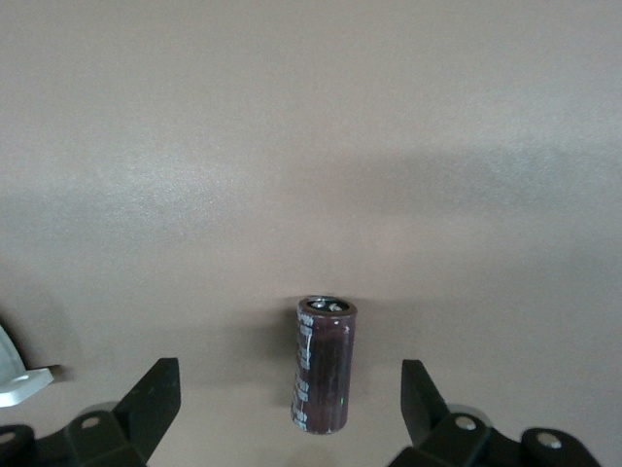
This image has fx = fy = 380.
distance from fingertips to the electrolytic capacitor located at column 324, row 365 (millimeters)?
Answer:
20 millimeters
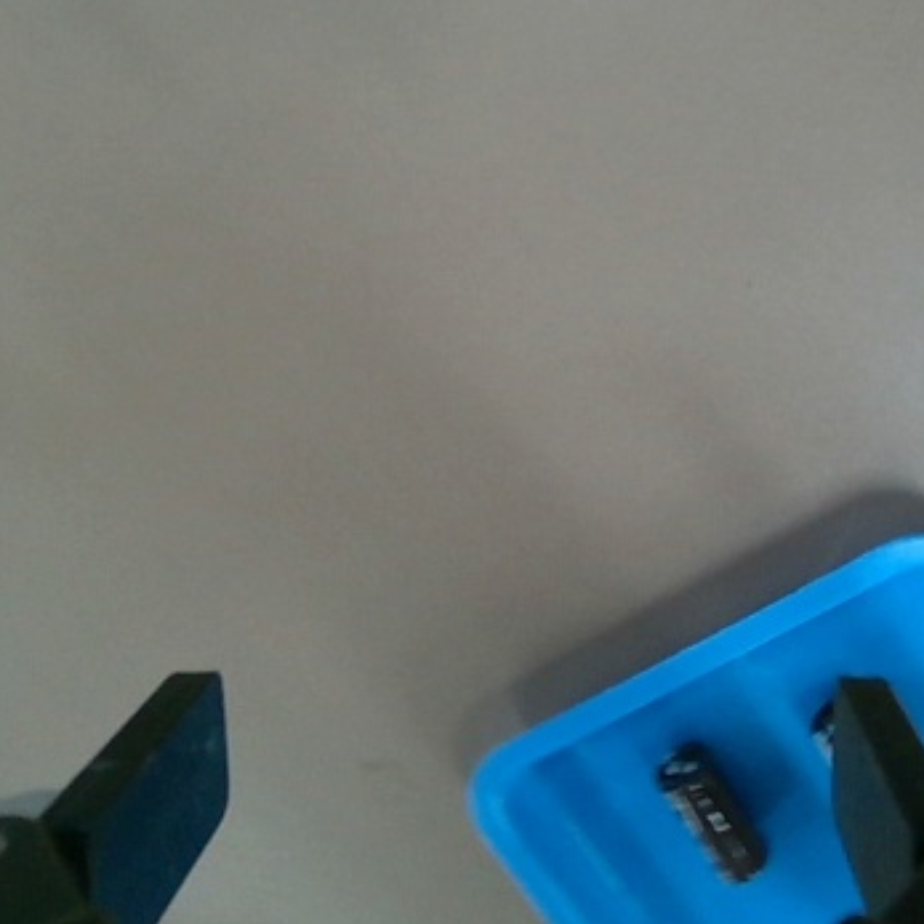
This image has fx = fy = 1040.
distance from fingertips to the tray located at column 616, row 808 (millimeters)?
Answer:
381 millimeters
